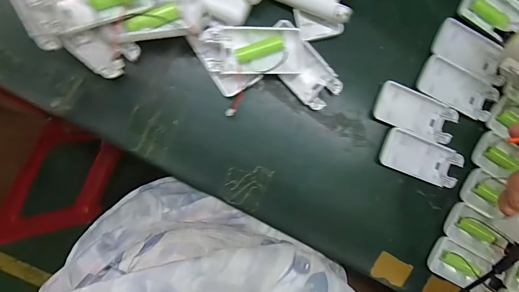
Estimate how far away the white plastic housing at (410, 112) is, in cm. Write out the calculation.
Endpoints: (379, 91), (457, 122)
True size ≈ 9.4 cm
Apparent size = √((457 − 379)² + (122 − 91)²) = 84 px
Focal length ≈ 320 px
Depth = focal length × true size ÷ apparent size = 320 × 9.4 ÷ 84 = 35.8 cm
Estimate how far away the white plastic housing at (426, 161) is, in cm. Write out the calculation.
Endpoints: (380, 149), (457, 180)
True size ≈ 9.5 cm
Apparent size = √((457 − 380)² + (180 − 149)²) = 83 px
Depth = focal length × true size ÷ apparent size = 320 × 9.5 ÷ 83 = 36.6 cm
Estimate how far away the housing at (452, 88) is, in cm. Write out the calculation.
Endpoints: (425, 62), (497, 100)
True size ≈ 9.4 cm
Apparent size = √((497 − 425)² + (100 − 62)²) = 81 px
Depth = focal length × true size ÷ apparent size = 320 × 9.4 ÷ 81 = 37.1 cm
